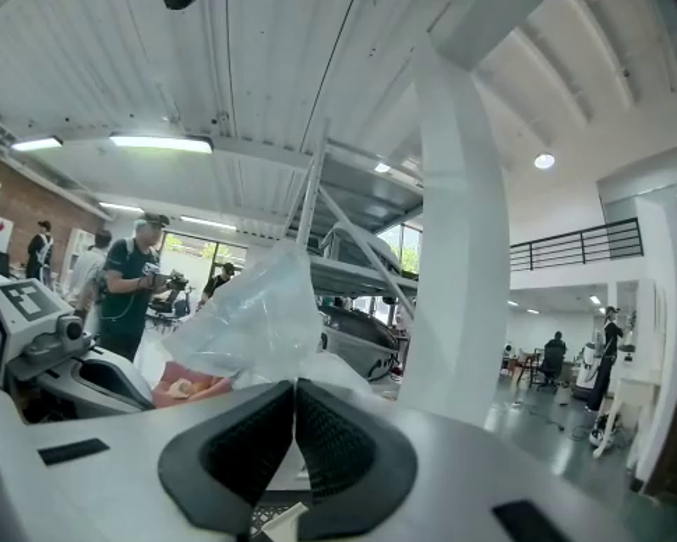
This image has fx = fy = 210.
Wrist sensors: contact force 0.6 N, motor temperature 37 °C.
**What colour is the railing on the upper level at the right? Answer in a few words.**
Black.

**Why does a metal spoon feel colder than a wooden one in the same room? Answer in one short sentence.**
Metal conducts heat away from your hand faster than wood does.

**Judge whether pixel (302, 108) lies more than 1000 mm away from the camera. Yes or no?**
Yes.

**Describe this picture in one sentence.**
A gripper with two dark, textured fingers is in front of a clear plastic bag in a bright workshop where several people are standing or sitting.

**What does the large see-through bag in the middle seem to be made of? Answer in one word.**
Plastic

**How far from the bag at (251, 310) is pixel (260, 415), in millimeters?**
59

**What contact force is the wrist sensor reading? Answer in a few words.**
0.6 N.

